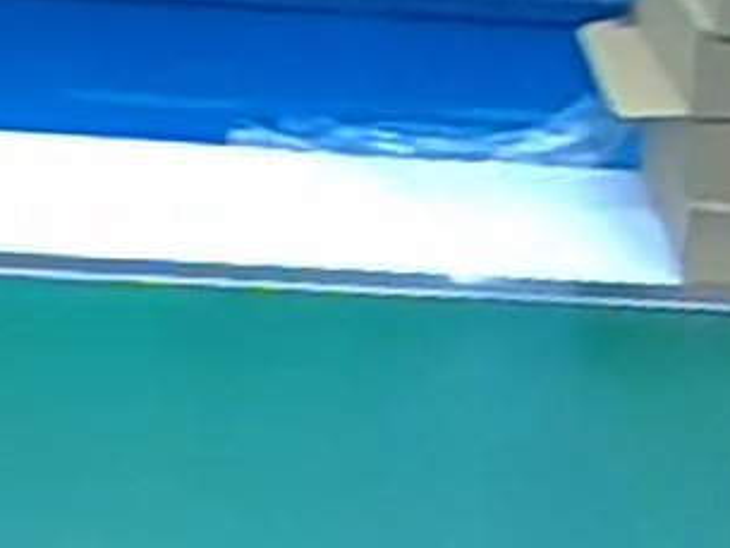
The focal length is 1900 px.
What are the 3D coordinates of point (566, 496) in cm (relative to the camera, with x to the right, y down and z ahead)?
(21.5, 23.6, 203.6)

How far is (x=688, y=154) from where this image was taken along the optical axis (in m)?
1.715

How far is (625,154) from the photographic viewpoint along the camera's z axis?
190.7 cm

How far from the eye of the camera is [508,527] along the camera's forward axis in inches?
79.89

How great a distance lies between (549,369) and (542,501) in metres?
0.142

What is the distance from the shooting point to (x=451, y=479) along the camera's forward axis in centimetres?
203.7

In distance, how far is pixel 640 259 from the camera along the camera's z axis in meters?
1.779

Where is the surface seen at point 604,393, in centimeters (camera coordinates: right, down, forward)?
(26.0, 12.9, 206.0)

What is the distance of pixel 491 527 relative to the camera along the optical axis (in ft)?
6.634

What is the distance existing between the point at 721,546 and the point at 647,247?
46.0 cm

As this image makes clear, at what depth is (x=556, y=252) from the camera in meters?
1.789

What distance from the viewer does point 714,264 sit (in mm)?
1760

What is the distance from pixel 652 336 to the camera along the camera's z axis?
2045mm

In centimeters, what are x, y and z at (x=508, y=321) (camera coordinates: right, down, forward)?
(15.6, 5.1, 205.9)
